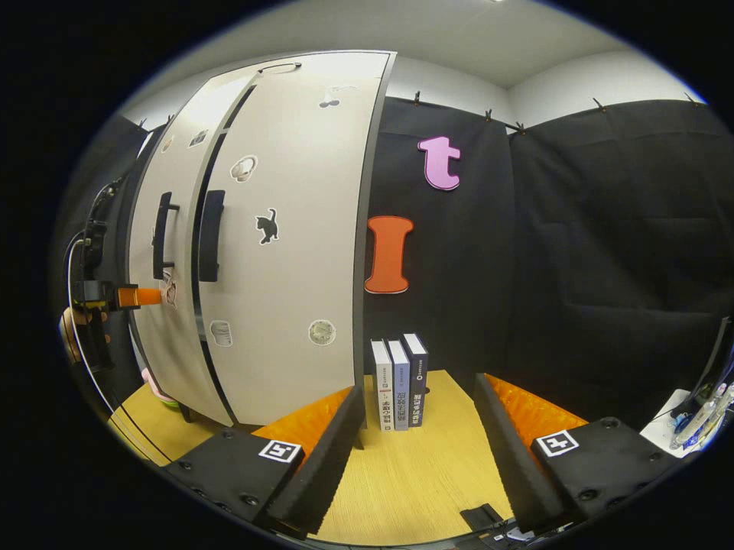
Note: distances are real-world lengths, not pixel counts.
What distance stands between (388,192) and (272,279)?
0.675 metres

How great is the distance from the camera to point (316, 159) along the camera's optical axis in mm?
360

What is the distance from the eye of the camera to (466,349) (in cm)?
96.8

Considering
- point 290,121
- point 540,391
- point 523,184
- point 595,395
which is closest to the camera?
point 290,121

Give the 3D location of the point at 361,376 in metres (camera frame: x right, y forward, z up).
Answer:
(-0.017, 0.405, -0.207)

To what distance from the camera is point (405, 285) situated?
0.897 meters

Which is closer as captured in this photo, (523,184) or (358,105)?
(358,105)

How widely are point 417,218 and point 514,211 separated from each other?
1.713 ft

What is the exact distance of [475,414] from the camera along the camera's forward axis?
57.4 centimetres

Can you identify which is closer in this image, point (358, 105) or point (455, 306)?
point (358, 105)

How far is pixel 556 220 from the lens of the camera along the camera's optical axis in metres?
0.799

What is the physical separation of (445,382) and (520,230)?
0.850m

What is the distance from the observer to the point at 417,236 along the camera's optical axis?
2.997 feet

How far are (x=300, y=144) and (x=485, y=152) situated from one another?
99.1 cm

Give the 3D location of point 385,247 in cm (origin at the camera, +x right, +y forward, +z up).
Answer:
(6.5, 85.9, 11.3)

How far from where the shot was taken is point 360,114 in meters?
0.357

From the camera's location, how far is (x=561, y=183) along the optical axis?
75.5cm

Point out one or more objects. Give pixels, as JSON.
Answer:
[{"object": "wooden table", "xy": [418, 481]}]
